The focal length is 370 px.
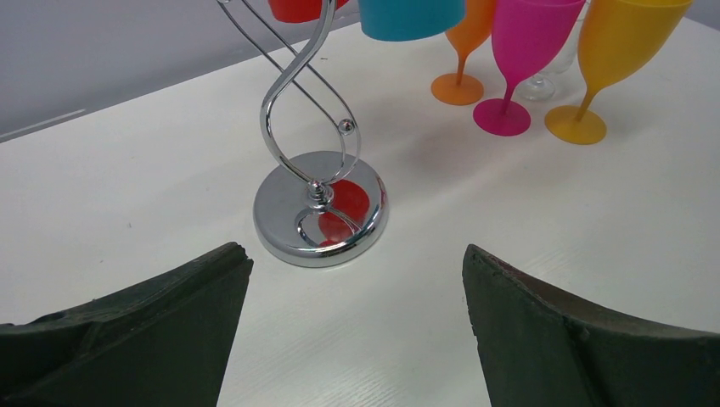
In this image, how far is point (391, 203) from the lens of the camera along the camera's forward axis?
1.350 feet

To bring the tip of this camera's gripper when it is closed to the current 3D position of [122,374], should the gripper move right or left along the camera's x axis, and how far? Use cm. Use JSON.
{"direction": "left", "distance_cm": 4.5}

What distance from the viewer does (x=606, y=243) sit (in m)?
0.372

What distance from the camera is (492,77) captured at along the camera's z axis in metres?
0.543

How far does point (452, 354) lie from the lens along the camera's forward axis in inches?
12.32

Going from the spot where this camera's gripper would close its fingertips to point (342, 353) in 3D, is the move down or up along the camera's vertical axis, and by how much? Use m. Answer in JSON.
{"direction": "down", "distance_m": 0.109}

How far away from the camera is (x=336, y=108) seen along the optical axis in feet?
1.678

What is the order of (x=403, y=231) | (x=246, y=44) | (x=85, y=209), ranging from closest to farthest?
(x=403, y=231), (x=85, y=209), (x=246, y=44)

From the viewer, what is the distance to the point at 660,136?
46.0cm

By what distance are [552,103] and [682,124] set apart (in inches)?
6.30

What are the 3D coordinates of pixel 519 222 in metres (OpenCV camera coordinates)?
(0.164, 0.016, 0.390)

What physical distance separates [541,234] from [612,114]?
238 mm

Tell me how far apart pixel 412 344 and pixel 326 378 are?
3.07 inches

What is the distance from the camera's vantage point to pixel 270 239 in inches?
14.76

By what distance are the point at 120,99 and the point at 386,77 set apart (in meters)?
0.415

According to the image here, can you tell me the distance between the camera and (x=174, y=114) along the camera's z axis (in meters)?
0.516

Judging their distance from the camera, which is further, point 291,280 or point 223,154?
point 223,154

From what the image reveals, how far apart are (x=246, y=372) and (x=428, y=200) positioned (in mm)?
248

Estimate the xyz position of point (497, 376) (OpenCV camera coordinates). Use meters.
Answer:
(0.039, 0.050, 0.107)

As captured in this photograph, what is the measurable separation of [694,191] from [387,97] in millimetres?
382

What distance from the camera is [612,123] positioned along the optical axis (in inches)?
18.73

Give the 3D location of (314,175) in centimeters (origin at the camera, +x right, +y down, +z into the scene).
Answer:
(-5.7, -3.6, 41.8)

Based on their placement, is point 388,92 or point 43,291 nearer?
point 43,291

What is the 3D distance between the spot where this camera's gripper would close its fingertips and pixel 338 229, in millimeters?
224

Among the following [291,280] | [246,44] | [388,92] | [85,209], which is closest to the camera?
[291,280]

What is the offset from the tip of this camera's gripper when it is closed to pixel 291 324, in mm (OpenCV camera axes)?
(-62, 89, 184)

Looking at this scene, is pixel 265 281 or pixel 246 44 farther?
pixel 246 44
